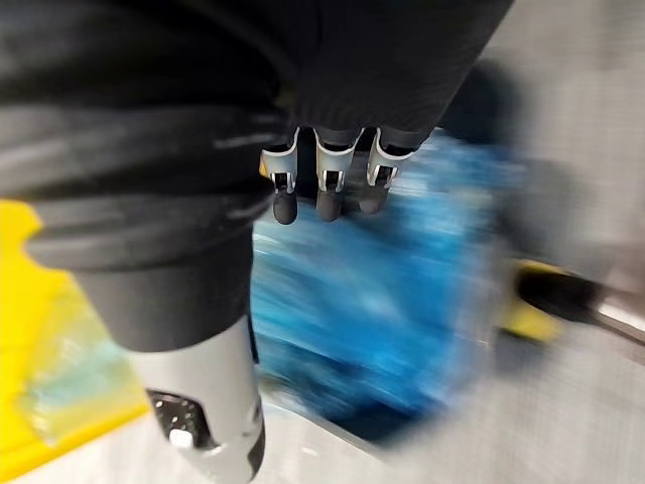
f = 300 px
The picture puts the spot at <161, 418> at a depth of 7.0 centimeters.
Relative to the camera, the spot at <492, 449> sits at a depth of 47.6 centimeters.
The segment joining the spot at <245, 294> and the spot at <369, 77> has a length of 5.9 centimeters.
Measured from the camera, the spot at <369, 77> is 7.4 centimeters away.
The Euclidean distance from the spot at <242, 332> to the spot at <492, 449> measures 57.9 centimeters.
The distance from the camera to the spot at <208, 334> is 6.3 centimeters.
The distance from the camera to the spot at <242, 332> comes out to 7.1 centimeters.
